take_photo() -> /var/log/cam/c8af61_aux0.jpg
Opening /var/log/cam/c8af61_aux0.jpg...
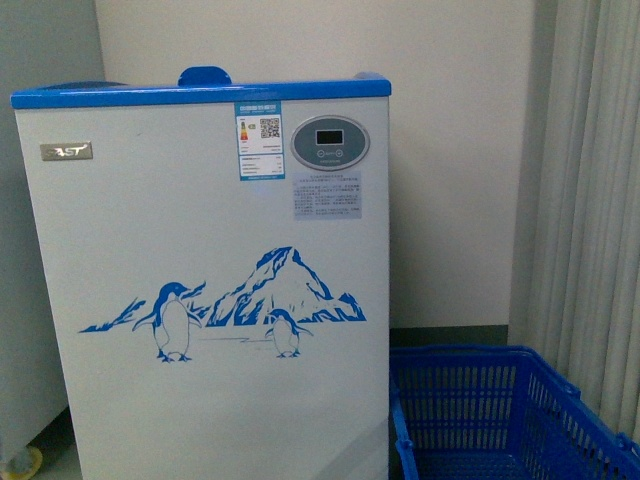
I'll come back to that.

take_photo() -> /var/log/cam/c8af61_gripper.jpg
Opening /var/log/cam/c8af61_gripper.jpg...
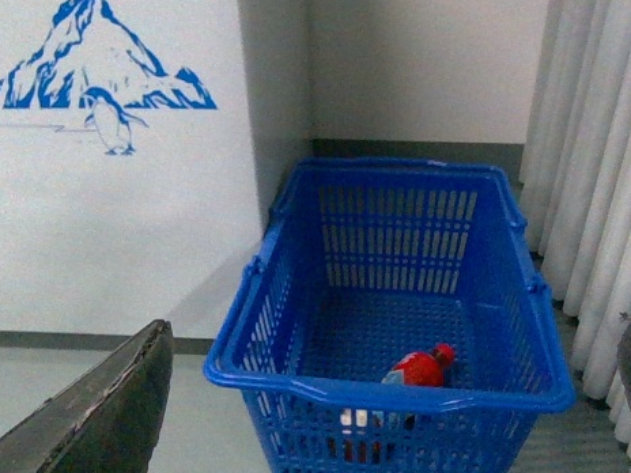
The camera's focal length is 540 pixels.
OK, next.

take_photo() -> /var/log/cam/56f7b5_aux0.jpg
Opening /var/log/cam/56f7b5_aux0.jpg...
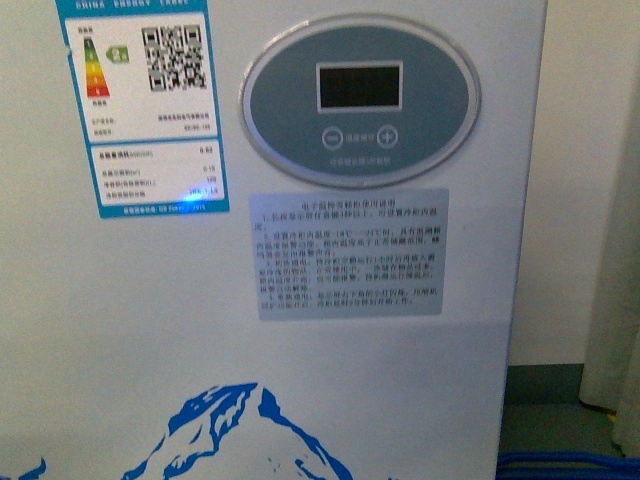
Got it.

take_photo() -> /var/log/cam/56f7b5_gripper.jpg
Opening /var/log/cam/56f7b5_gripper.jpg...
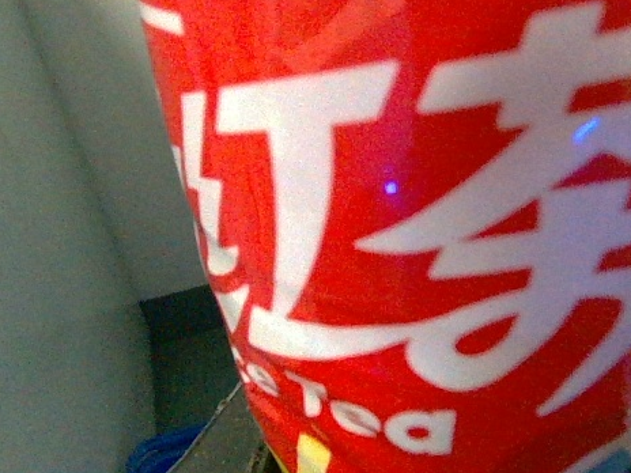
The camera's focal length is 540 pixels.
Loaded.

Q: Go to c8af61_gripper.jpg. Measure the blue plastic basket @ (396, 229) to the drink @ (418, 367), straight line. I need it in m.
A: 0.250
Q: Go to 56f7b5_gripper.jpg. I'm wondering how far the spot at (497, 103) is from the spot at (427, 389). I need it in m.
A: 0.033
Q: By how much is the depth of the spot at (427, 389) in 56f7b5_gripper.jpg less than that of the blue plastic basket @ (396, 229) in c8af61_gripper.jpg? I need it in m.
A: 0.847
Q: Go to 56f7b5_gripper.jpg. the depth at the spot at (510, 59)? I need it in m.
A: 0.046
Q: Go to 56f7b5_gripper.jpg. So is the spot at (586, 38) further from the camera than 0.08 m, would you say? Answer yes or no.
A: No.
